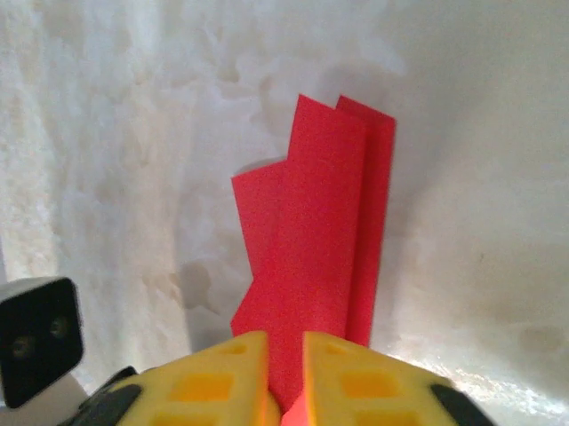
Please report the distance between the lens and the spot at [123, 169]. Roughly 22.3 cm.
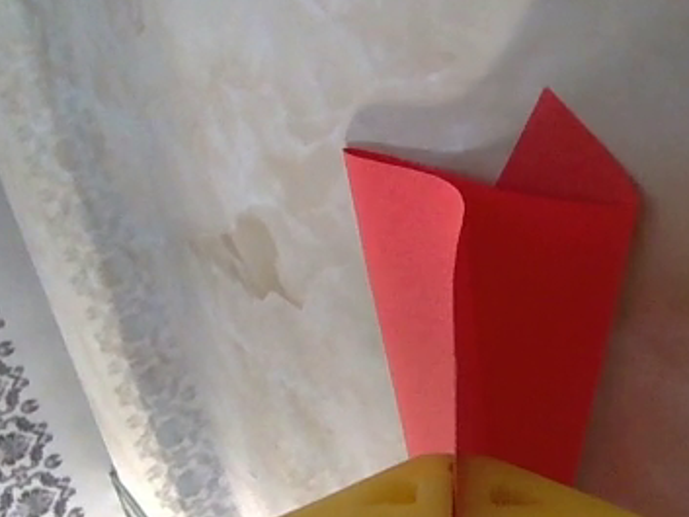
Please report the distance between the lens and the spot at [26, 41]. Roughly 37.7 cm.
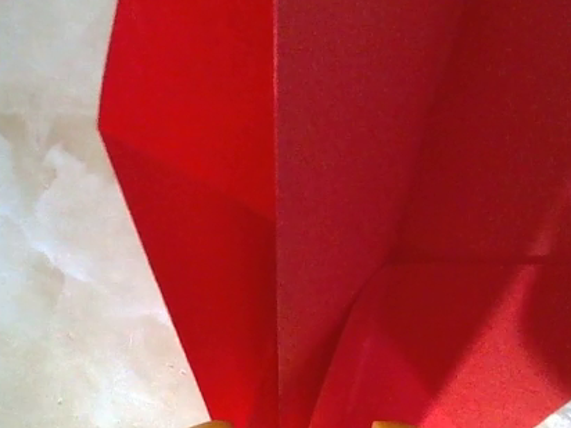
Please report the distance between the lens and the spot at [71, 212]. Roughly 13.4 cm.
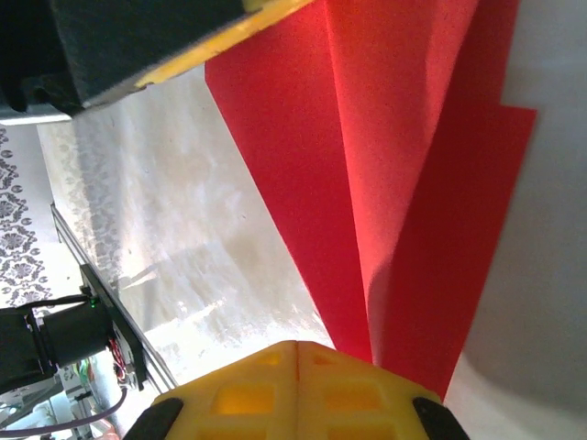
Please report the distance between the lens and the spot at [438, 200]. Roughly 8.2 cm.
